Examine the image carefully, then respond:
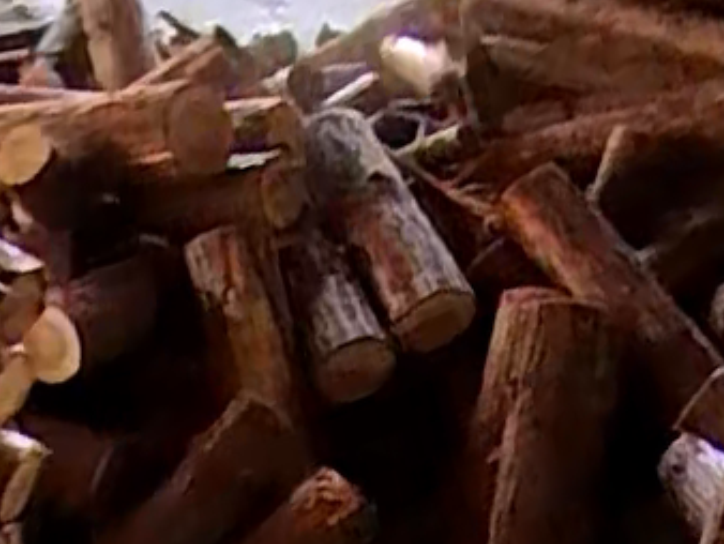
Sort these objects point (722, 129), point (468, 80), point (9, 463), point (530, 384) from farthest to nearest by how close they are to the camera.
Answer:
point (468, 80) → point (722, 129) → point (530, 384) → point (9, 463)

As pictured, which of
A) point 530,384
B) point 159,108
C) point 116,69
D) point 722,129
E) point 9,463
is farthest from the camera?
point 116,69

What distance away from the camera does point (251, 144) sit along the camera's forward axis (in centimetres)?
183.4

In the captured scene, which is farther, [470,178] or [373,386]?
[470,178]

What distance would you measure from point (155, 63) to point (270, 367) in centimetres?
77.5

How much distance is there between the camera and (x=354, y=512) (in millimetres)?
1586

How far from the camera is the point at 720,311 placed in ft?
5.863

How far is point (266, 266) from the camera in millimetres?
1844

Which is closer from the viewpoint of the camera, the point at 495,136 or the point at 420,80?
the point at 495,136

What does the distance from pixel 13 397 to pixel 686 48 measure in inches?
50.73

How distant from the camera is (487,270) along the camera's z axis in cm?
197.4

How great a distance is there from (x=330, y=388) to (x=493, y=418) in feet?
0.750

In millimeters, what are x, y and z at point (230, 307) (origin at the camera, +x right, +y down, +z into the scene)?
(-180, 48, 1731)

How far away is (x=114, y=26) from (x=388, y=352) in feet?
3.429

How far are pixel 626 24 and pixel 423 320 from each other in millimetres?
713

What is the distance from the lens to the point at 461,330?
173.3cm

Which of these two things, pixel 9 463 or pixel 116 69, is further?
pixel 116 69

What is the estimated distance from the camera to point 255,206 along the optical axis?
72.32 inches

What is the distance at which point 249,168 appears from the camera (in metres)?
1.823

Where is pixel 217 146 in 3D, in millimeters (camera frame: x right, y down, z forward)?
(-227, -195, 1995)

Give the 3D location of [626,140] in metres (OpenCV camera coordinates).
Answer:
(0.406, -0.202, 2.027)

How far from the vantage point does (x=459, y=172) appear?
208.3 centimetres

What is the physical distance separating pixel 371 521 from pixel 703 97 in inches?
34.37
